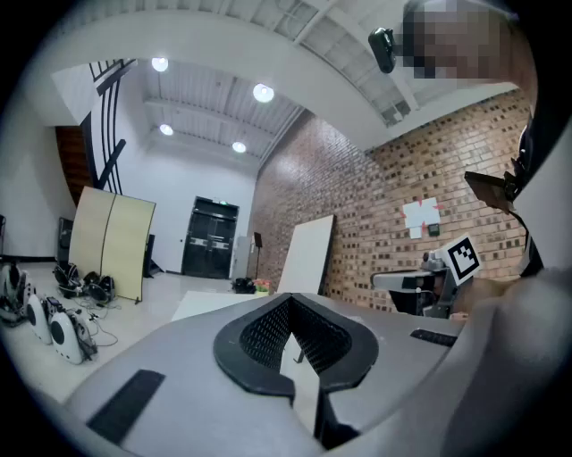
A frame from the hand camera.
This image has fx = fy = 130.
estimated depth of the point at (377, 259)	1.15 m
distance camera to the point at (295, 270)	1.91 m
the point at (280, 145) depth (from camera)	4.44 m
real distance the point at (248, 291) to the point at (299, 274)	2.66 m
the point at (299, 274) camera depth	1.78 m
the point at (377, 259) / the point at (280, 145) distance	4.77 m
